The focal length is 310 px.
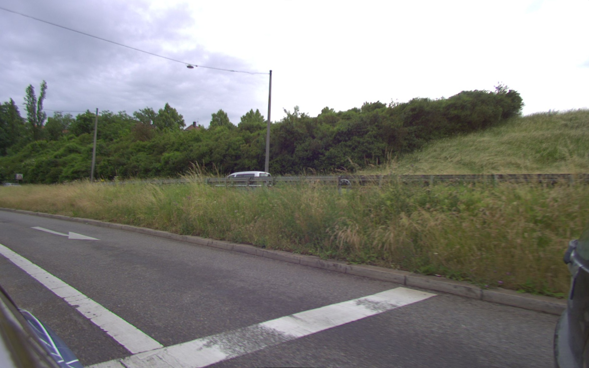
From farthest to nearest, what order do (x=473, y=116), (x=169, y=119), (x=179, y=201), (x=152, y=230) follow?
1. (x=169, y=119)
2. (x=473, y=116)
3. (x=179, y=201)
4. (x=152, y=230)

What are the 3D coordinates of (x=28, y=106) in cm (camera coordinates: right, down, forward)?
(-5961, -1706, 6993)

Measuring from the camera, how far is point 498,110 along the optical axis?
28.5 m

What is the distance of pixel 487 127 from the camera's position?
28.7 meters

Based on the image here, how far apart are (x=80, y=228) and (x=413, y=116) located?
2708 cm

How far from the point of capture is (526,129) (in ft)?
82.4

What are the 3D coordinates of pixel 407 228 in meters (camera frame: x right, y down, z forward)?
(2.17, 0.83, 5.67)

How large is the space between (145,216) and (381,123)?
73.2 feet

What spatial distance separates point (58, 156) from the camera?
5398 cm

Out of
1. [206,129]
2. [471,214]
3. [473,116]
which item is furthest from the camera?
[206,129]

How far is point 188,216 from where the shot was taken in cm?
935

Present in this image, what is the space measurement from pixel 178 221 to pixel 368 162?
20.2m

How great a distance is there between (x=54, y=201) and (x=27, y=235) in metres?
9.20

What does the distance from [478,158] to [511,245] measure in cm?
2084

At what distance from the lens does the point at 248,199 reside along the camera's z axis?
9.24 meters

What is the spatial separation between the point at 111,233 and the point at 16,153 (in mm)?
90233

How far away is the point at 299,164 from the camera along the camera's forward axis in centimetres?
2852

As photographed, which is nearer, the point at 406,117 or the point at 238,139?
the point at 406,117

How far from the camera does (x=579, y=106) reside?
2688 centimetres

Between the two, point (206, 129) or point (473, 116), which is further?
point (206, 129)

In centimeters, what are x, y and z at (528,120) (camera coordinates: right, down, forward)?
(2189, -561, 2809)

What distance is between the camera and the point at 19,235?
1004 centimetres

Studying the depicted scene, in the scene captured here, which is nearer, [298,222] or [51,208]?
[298,222]
